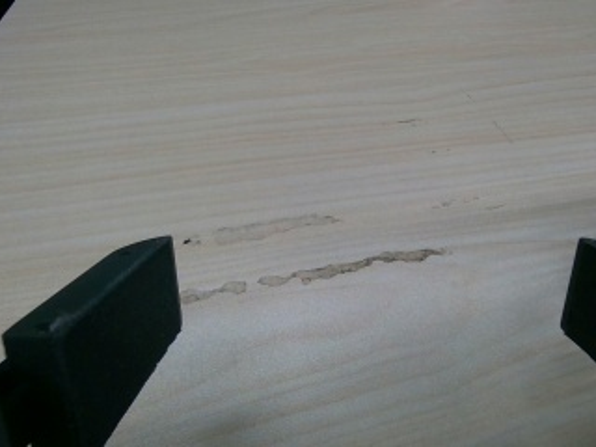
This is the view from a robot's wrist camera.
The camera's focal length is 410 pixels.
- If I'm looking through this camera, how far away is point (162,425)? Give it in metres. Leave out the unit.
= 0.114
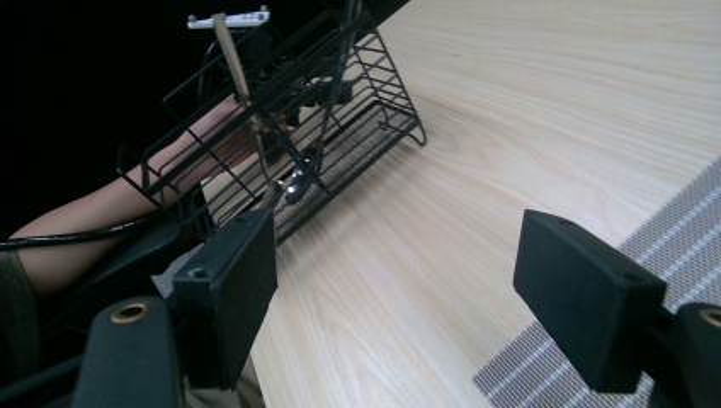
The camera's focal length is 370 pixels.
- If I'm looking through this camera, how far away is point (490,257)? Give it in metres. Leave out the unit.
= 0.239
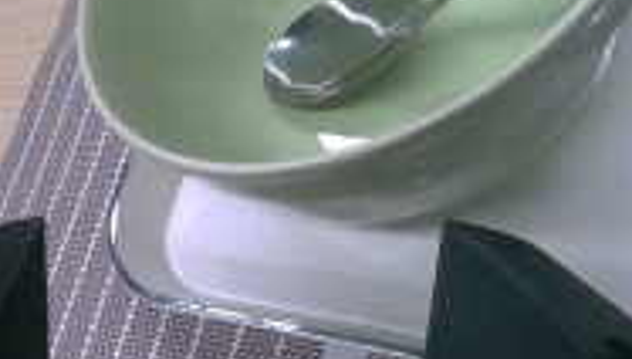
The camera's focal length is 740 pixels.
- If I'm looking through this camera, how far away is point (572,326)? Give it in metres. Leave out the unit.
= 0.077
